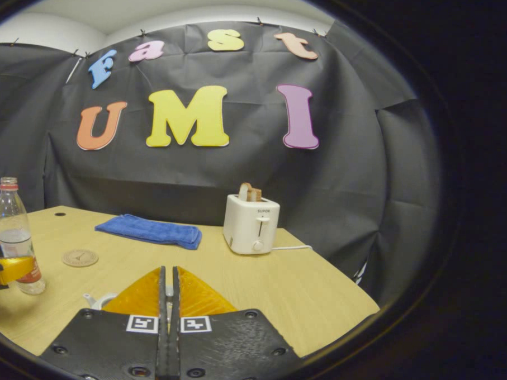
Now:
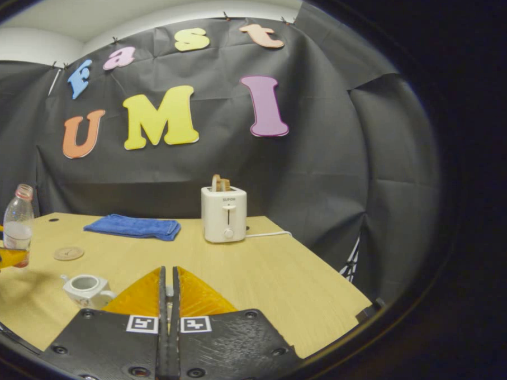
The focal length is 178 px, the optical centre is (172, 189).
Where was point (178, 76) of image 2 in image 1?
[210, 76]
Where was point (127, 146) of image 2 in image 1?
[149, 142]
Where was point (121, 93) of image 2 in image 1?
[147, 87]
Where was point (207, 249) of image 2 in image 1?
[233, 260]
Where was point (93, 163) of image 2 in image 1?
[109, 157]
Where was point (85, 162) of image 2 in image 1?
[101, 155]
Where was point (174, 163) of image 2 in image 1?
[200, 166]
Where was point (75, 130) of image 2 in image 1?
[92, 120]
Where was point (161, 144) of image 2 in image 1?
[188, 144]
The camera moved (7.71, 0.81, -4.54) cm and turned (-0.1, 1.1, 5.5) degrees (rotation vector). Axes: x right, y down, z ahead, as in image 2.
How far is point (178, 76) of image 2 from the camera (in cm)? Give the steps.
Same point in image 1: (210, 76)
Lens distortion: too large to triangulate
Estimated depth ≈ 70.6 cm
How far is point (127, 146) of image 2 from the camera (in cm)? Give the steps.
Same point in image 1: (149, 142)
Lens distortion: too large to triangulate
Estimated depth ≈ 82.4 cm
